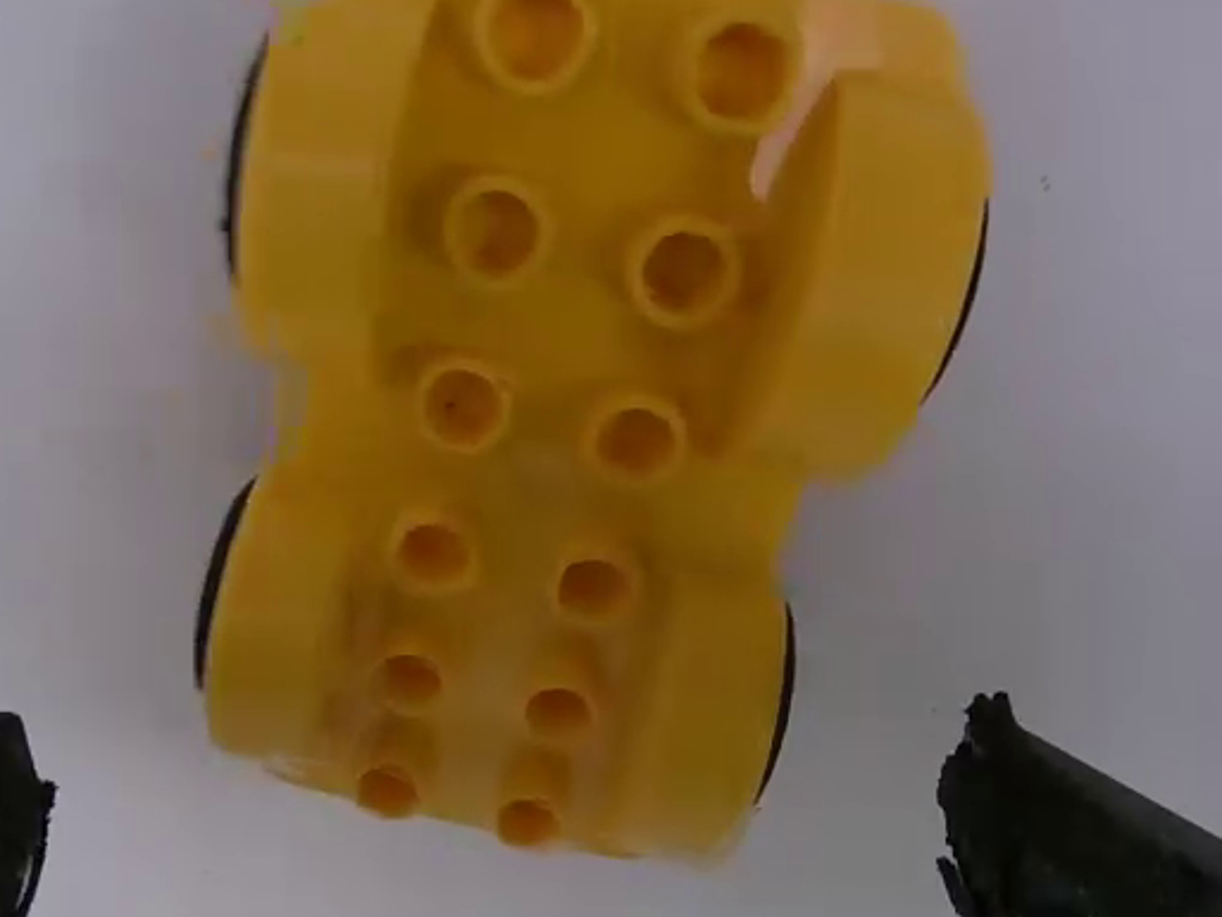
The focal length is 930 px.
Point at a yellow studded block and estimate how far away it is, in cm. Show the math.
Pixel: (606, 217)
Opposite edges: (243, 318), (880, 457)
Apparent size = sqrt((880 - 243)**2 + (457 - 318)**2) = 652 px
True size ~ 5.5 cm
Depth = focal length * true size / apparent size = 930 * 5.5 / 652 = 7.8 cm
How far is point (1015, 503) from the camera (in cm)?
10.7
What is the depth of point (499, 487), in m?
0.089
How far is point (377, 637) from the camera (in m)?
0.095
